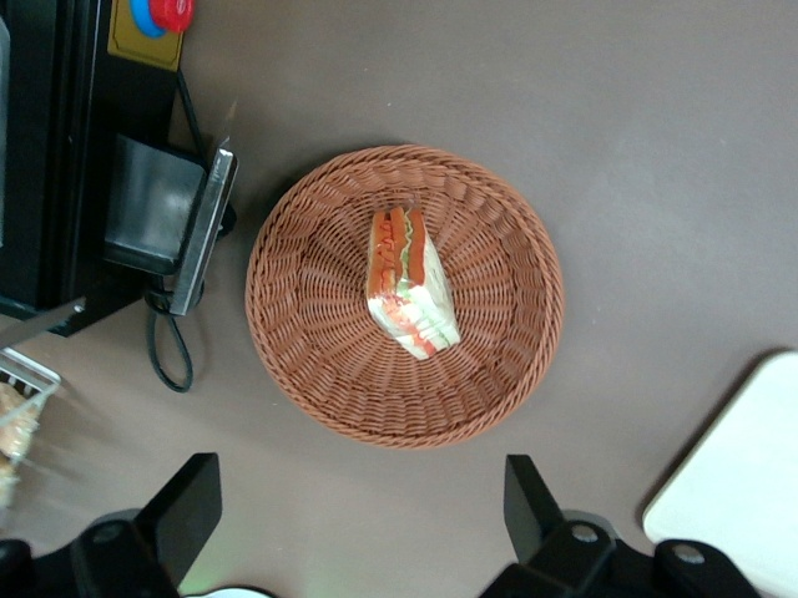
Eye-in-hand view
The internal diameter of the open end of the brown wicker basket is 27.5 cm.
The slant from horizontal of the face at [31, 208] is 1 deg.
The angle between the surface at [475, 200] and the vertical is 28 deg.
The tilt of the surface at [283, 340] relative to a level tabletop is 56 deg.
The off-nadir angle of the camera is 18 deg.
